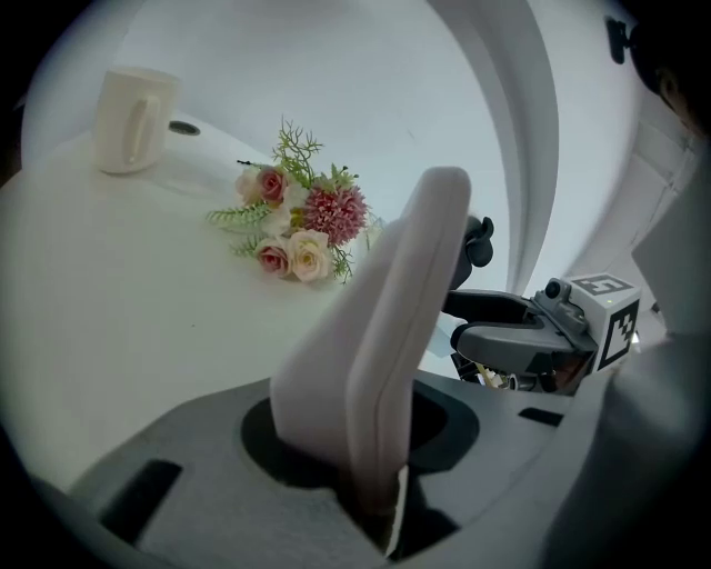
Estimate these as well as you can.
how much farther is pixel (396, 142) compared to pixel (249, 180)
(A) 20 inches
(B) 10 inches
(B) 10 inches

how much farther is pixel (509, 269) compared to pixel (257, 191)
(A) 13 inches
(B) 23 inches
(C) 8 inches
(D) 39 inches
(D) 39 inches

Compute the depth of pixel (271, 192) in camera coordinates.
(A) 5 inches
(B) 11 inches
(A) 5 inches

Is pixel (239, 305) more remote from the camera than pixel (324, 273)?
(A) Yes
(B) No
(B) No

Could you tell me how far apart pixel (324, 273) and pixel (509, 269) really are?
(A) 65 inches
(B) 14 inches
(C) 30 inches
(A) 65 inches

